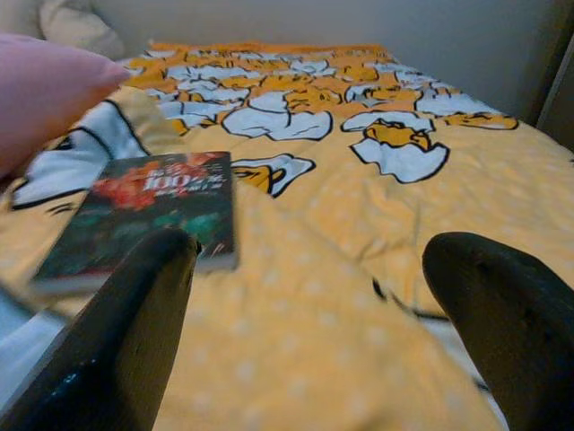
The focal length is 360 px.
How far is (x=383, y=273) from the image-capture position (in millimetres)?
291

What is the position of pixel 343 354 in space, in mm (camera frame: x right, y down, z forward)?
(34, 82, 213)

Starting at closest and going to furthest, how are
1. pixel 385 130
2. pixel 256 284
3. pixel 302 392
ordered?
pixel 302 392 → pixel 256 284 → pixel 385 130

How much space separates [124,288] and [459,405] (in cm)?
20.1

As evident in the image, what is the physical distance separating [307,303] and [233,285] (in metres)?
0.053

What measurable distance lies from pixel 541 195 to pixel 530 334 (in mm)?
407

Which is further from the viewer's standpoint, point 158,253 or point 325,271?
point 325,271

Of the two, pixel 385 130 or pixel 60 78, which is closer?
pixel 60 78

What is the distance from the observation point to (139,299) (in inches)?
2.60

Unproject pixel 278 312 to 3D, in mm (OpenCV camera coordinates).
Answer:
(-5, 64, 237)

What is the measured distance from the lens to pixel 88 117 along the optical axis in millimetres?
410

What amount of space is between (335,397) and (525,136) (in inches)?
20.04

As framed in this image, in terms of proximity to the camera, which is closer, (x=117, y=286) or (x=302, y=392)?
(x=117, y=286)

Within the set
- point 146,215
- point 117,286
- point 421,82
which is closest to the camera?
point 117,286

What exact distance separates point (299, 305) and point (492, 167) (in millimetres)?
338

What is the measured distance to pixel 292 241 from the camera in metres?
0.290

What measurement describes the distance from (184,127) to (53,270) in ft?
1.197

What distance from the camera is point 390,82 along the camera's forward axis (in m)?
0.834

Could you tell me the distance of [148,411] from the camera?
0.070m

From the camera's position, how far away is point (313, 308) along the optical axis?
0.239 m

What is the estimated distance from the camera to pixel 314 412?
19.2 cm

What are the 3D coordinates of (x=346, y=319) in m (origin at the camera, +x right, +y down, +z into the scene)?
(0.038, 0.067, 0.232)

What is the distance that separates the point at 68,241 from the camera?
0.290 m
